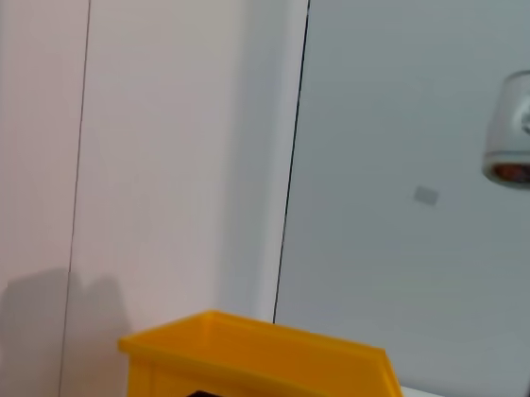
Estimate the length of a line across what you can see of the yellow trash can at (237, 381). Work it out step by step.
Actual size ≈ 22.5 cm
Endpoints: (128, 380), (398, 384)
Size in the image = sqrt((398 - 128)^2 + (384 - 380)^2) = 270 px
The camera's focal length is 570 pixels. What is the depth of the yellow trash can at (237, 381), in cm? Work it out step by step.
Depth = focal length * actual size / size in the image = 570 * 22.5 / 270 = 47.5 cm
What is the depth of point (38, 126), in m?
0.45
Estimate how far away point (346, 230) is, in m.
0.81
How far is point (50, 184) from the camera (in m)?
0.47
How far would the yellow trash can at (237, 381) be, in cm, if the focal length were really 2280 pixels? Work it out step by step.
Depth = focal length * actual size / size in the image = 2280 * 22.5 / 270 = 190.0 cm
